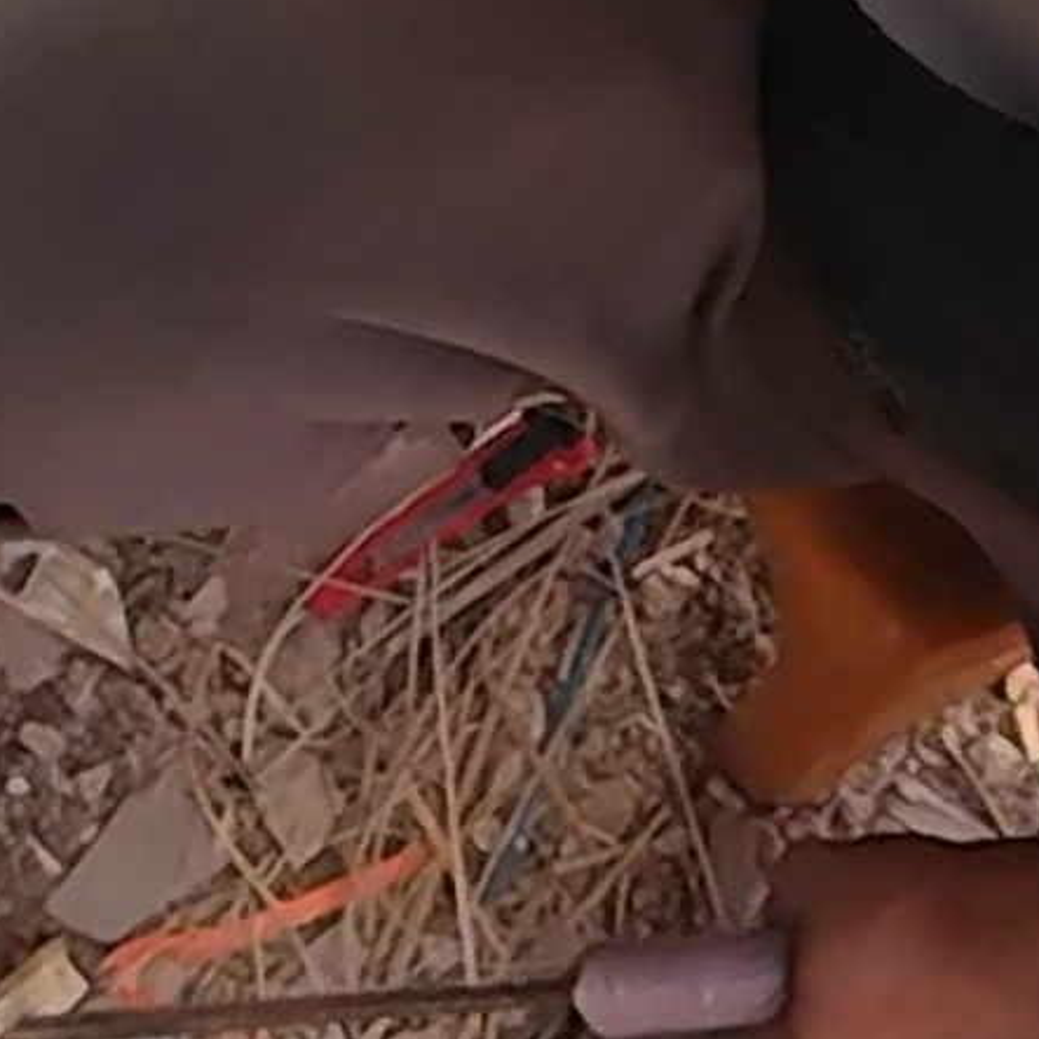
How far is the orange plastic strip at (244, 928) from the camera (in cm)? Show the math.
Edges: (103, 982), (427, 848)
Physical size ≈ 15.0 cm
Size in the image = √((427 − 103)² + (982 − 848)²) = 351 px
Focal length ≈ 1790 px
Depth = focal length × physical size ÷ size in the image = 1790 × 15.0 ÷ 351 = 76.5 cm
